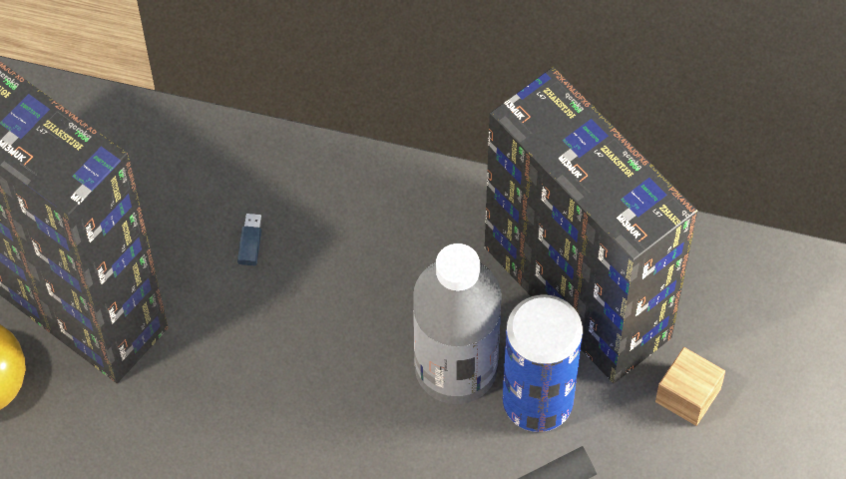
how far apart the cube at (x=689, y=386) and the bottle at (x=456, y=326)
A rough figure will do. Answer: about 0.2 m
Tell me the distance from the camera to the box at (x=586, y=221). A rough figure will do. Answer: about 1.7 m
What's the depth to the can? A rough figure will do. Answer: about 1.7 m
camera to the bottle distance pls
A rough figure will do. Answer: about 1.7 m
